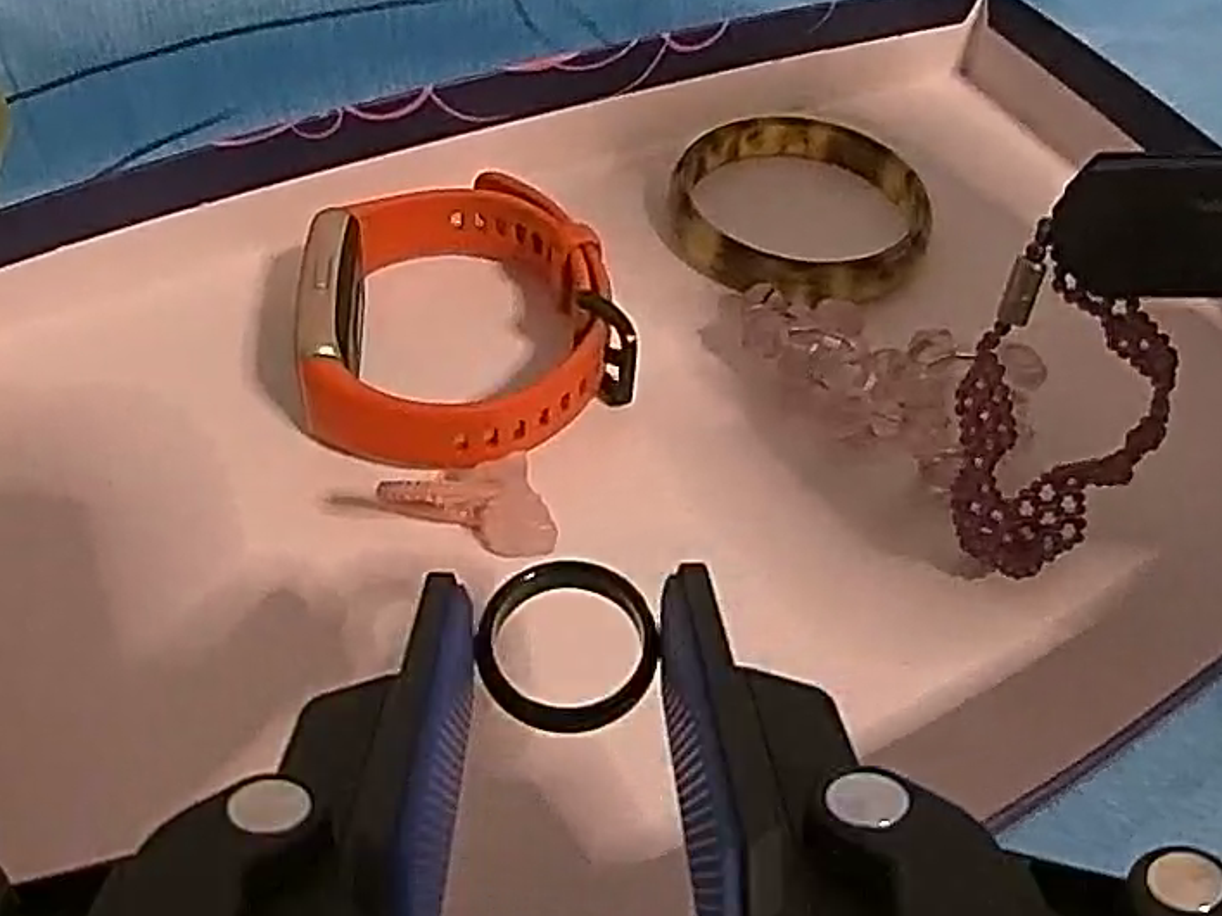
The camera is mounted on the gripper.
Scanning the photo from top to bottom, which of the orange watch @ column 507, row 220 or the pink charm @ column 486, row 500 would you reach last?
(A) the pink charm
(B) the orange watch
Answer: A
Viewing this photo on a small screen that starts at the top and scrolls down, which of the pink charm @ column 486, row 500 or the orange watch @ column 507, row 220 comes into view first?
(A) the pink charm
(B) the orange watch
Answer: B
